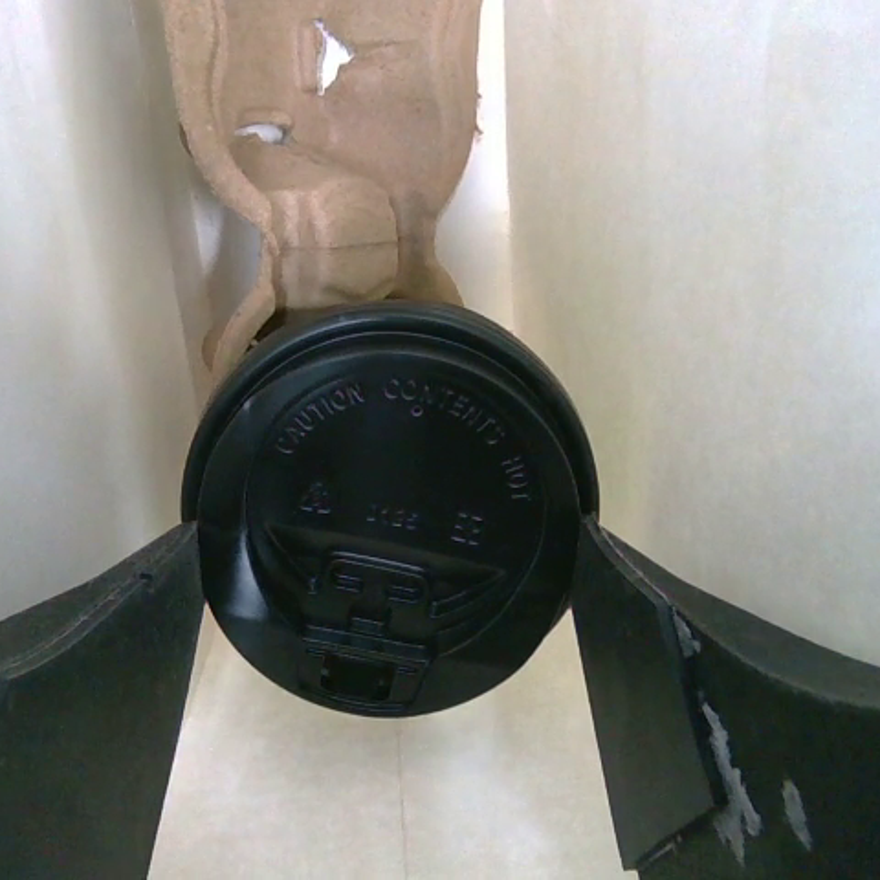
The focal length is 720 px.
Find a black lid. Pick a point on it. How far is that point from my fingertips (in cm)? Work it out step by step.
Where the fingertips would meet: at (390, 540), depth ≈ 14.9 cm
Black lid: at (389, 475), depth ≈ 14.5 cm
Forward = object depth - fingertip depth = 14.5 - 14.9 = -0.4 cm
Right of the fingertips ≈ 0.0 cm
Down from the fingertips ≈ -1.4 cm
Straight-line distance = √(forward² + right² + down²) = √((-0.4)² + 0.0² + (-1.4)²) = 1.5 cm
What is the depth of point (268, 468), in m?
0.145
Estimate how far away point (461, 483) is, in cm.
14.6
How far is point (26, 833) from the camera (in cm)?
7.5
